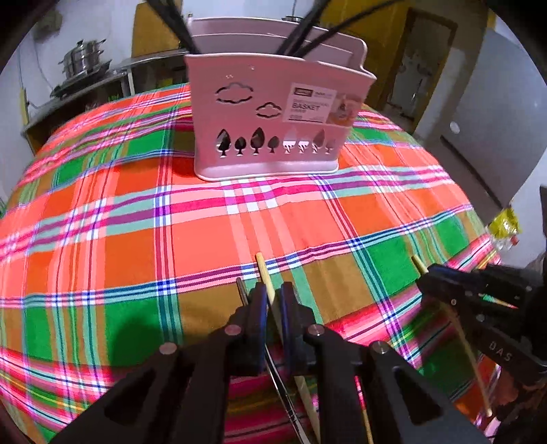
Operator: Is point (x=402, y=105) nearer the camera than point (x=118, y=313), or is it the reverse?
Robot: point (x=118, y=313)
Operator: Tell me which of point (x=241, y=87) and point (x=321, y=240) is more distant from the lens.
Robot: point (x=321, y=240)
Operator: Report the depth value at point (x=139, y=358). Measure in cm. Leave out the unit.
Robot: 9.1
Operator: How much distance lies between point (x=241, y=87) and point (x=402, y=105), point to point? Measure in cm. Leave out the unit.
Robot: 395.2
Operator: Of the two, point (x=119, y=337) and point (x=276, y=239), which one is farther back?
Robot: point (x=276, y=239)
Operator: What distance separates point (x=276, y=239) from point (x=118, y=313)? Measure in cm. Leave out the unit.
Robot: 12.1
